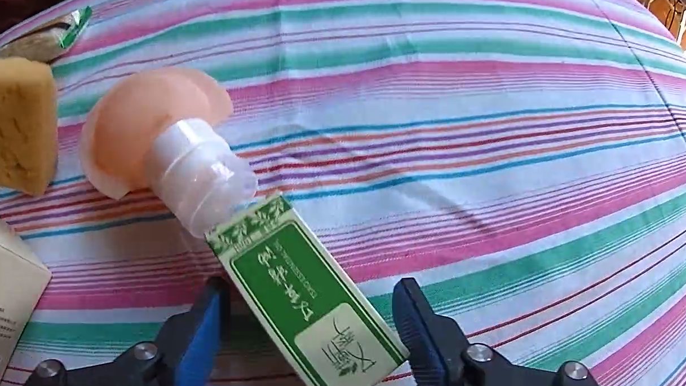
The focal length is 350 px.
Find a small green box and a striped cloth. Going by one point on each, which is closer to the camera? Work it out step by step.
Small green box: pixel (322, 324), depth ≈ 9.5 cm
Striped cloth: pixel (485, 125), depth ≈ 16.2 cm
Compare the depths: 9.5 < 16.2
Closer: small green box
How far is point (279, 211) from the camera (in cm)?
11.4
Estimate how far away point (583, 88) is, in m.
0.175
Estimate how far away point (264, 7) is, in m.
0.207
